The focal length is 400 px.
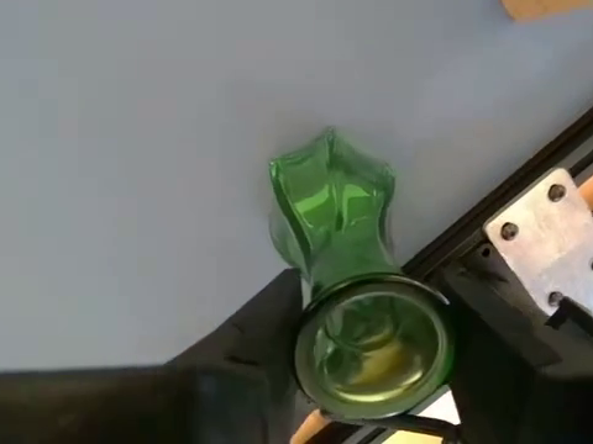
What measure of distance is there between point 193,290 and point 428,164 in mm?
142

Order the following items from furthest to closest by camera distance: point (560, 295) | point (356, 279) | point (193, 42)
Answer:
1. point (560, 295)
2. point (193, 42)
3. point (356, 279)

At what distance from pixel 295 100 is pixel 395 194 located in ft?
0.23

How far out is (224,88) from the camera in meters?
0.19

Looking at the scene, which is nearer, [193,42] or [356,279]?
[356,279]

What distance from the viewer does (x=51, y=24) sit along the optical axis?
0.18 m

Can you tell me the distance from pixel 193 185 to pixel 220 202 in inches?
0.61

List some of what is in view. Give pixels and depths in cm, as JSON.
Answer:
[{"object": "metal bracket", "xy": [552, 241], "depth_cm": 19.9}]

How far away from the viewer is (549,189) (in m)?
0.19

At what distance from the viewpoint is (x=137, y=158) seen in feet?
0.65

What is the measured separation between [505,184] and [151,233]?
0.616 ft

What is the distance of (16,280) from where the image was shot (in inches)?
8.58

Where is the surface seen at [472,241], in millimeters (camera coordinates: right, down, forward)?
(93, 10, 206)

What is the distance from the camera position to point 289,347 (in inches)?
3.18

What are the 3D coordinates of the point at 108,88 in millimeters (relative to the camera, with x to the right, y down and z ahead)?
(-84, -60, 189)

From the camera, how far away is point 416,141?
0.20 metres

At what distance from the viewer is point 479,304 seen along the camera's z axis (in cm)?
8.1

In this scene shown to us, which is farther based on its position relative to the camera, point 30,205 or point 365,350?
point 30,205
